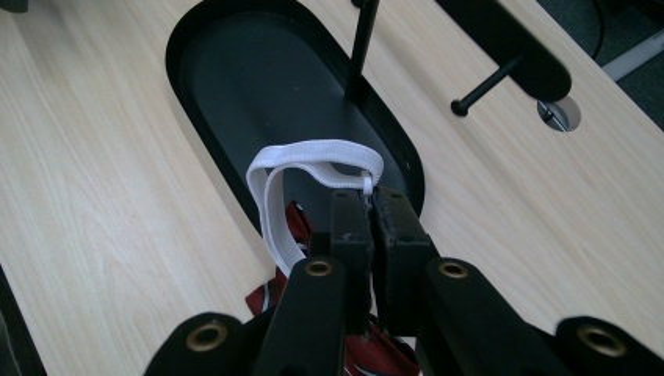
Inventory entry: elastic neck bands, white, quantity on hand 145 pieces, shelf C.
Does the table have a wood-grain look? Yes, the tabletop has a light wood-grain look.
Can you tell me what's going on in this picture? A black gripper holds a white elastic band attached to dark red striped fabric above a light wood-grain table, with a black oval tray beneath and another black piece with a peg nearby.
How far into the scene is the hook peg at x=476, y=93, counting from the camera (m)? 0.143 meters.
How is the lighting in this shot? The lighting is rather dim and uneven, with the gripper looking quite dark against the paler table.
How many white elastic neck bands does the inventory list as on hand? The inventory lists 145 pieces on hand.
